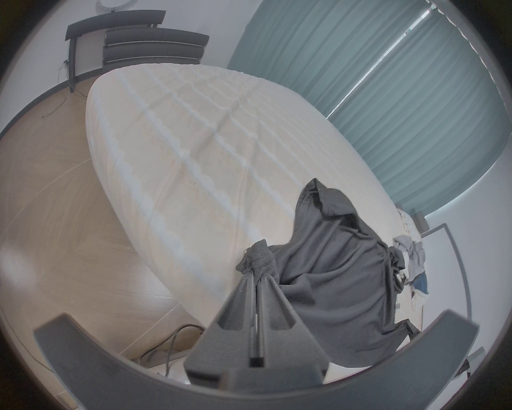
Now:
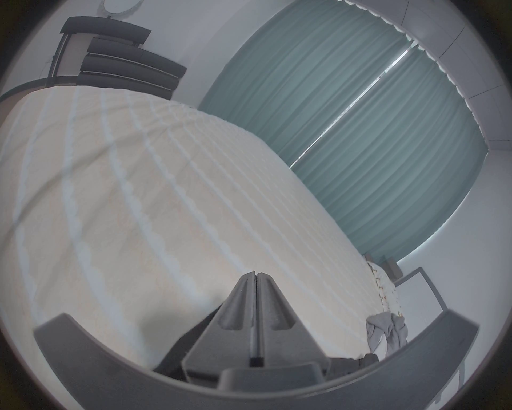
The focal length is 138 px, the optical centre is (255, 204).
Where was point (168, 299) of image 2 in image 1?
[300, 168]
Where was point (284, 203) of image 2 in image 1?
[330, 143]
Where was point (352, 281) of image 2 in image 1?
[382, 209]
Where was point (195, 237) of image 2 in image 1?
[299, 149]
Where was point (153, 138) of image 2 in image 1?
[250, 99]
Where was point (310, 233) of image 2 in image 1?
[350, 165]
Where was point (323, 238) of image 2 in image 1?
[359, 172]
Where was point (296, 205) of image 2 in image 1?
[338, 146]
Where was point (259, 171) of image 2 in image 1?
[309, 121]
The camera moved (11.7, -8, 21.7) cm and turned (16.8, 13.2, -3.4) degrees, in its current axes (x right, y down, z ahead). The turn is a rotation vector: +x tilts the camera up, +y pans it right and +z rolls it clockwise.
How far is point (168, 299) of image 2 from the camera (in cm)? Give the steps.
In image 1: (300, 168)
Lens distortion: too large to triangulate
Depth: about 10.6 cm
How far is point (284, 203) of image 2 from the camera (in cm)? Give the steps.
In image 1: (330, 143)
Lens distortion: too large to triangulate
Depth: about 48.0 cm
